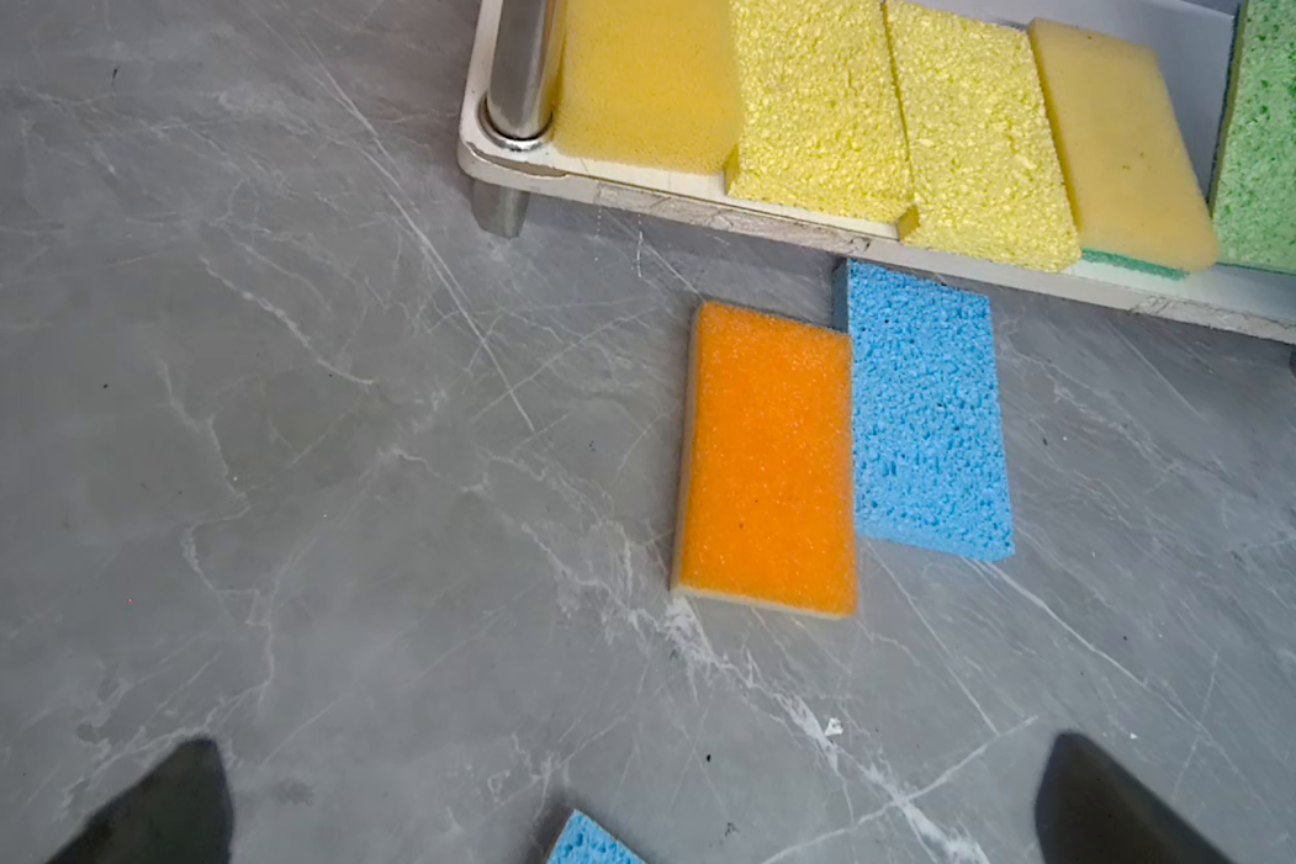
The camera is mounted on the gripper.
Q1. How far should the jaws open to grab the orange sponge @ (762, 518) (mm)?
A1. The orange sponge @ (762, 518): about 70 mm.

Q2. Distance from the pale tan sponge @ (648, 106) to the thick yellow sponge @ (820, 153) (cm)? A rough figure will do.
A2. They're about 7 cm apart.

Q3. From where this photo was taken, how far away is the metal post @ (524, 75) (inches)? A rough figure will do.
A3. Maybe 11 in.

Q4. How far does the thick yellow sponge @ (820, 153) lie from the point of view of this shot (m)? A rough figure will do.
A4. About 0.33 m from the camera.

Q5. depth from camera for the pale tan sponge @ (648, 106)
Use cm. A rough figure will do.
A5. I'd estimate 31 cm.

